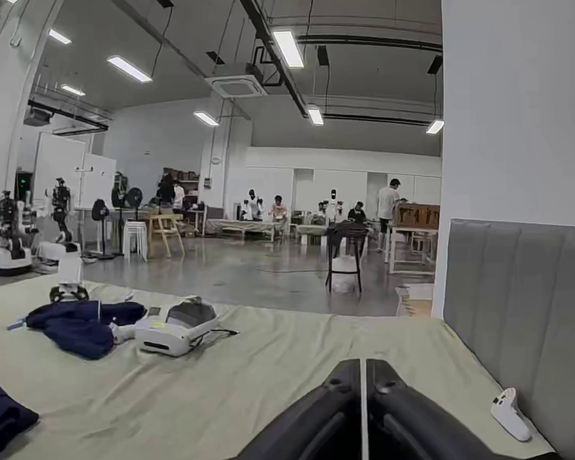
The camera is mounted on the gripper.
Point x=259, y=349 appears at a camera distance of 0.797 m.
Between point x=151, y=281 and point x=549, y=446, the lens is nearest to point x=549, y=446.
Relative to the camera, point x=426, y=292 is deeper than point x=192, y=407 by 2.582 m.
